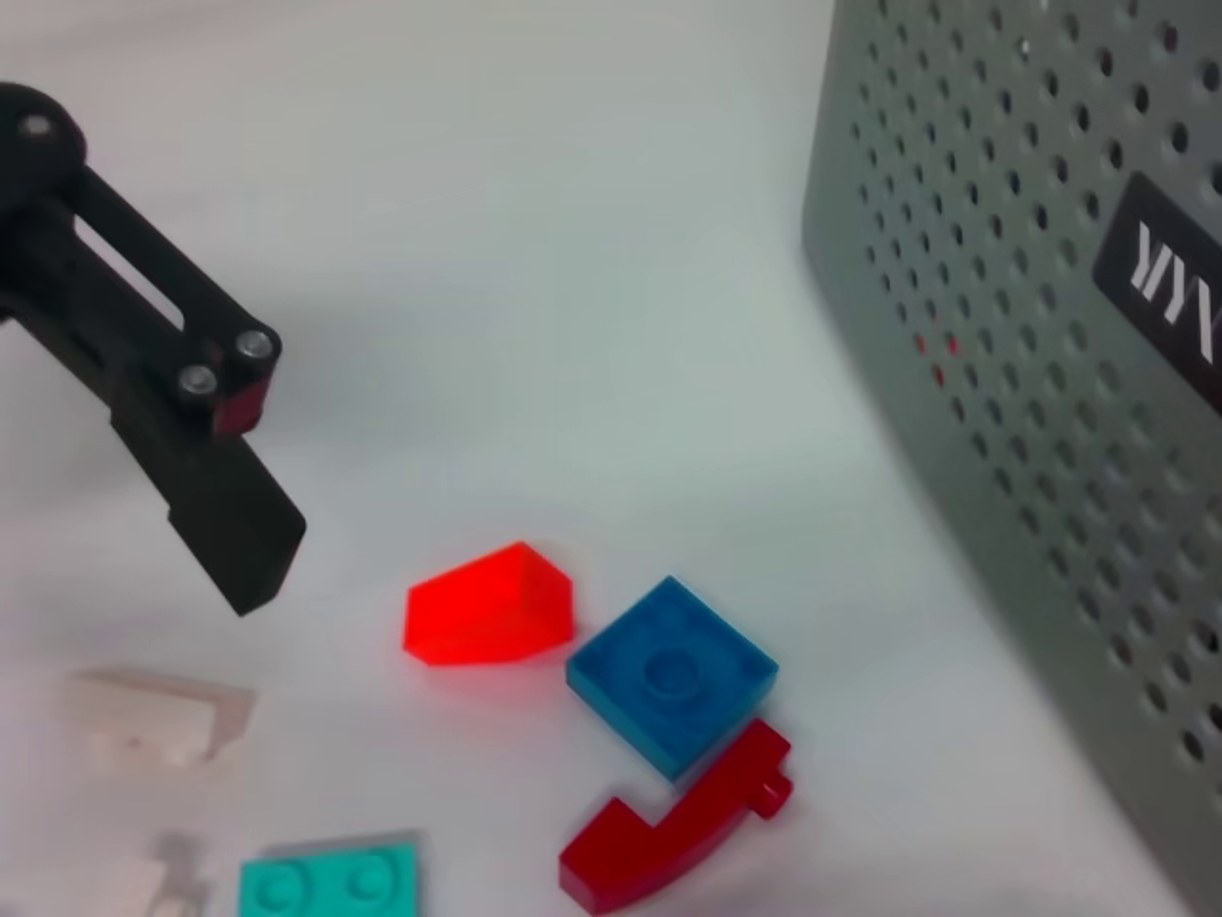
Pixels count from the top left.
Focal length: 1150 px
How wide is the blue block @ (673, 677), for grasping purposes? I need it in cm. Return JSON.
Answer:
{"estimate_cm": 3.3}
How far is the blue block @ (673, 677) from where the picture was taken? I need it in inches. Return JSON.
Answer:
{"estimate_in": 9.5}
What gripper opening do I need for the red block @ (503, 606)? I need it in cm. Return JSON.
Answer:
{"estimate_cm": 2.2}
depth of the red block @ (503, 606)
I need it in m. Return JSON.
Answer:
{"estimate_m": 0.241}
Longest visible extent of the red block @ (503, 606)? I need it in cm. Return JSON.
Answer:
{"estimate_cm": 3.7}
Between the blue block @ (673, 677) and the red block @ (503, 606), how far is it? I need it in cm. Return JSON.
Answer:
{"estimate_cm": 3.8}
